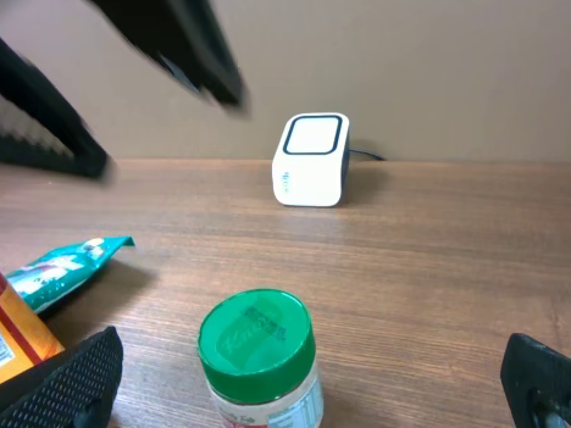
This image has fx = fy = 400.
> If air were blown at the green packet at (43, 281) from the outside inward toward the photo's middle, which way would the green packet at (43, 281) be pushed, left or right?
Right.
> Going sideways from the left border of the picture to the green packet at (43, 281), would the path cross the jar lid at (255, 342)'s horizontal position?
No.
